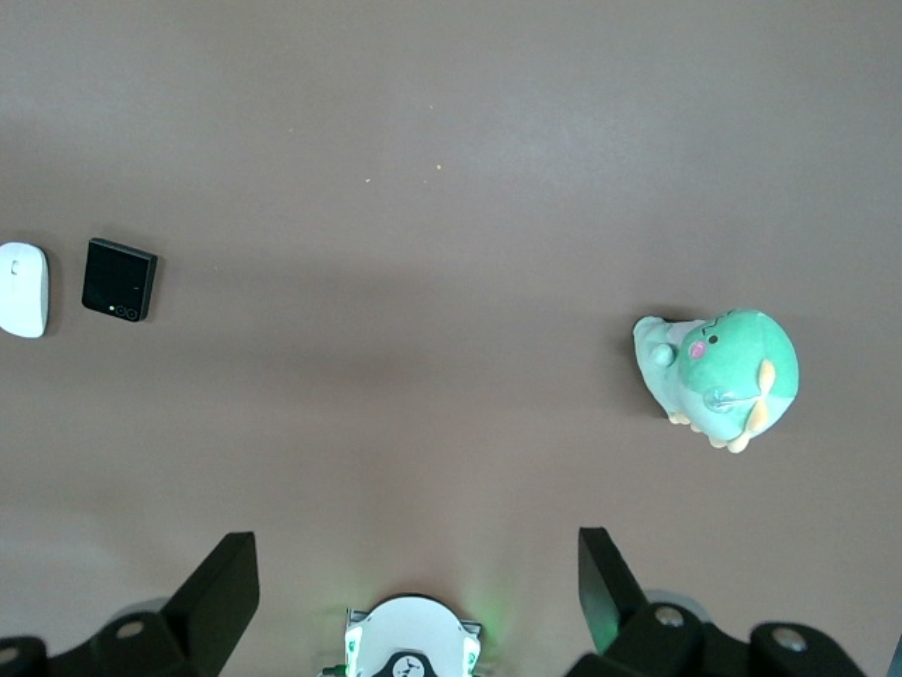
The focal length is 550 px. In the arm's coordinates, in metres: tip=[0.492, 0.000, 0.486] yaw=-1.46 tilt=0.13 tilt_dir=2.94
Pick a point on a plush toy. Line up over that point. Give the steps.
Plush toy: pixel (722, 374)
Going straight down, the gripper lands at: (457, 290)
Offset right in the picture ≈ 0.241 m
Offset up in the picture ≈ -0.052 m
Picture right, in the arm's axes = (cos(yaw), sin(yaw)) = (cos(-1.46), sin(-1.46)) = (0.111, -0.994)
Picture up, in the arm's axes = (-sin(yaw), cos(yaw)) = (0.994, 0.111)
Move = offset right × picture right + offset up × picture up = 0.241 × (0.111, -0.994) + (-0.052) × (0.994, 0.111) = (-0.025, -0.245) m
New position = tip + move = (0.492, 0.000) + (-0.025, -0.245) = (0.467, -0.245) m
Distance to move = √((-0.025)² + (-0.245)²) = 0.246 m
Already lined up (within 0.02 m)? 0.246 ≥ 0.02, so no
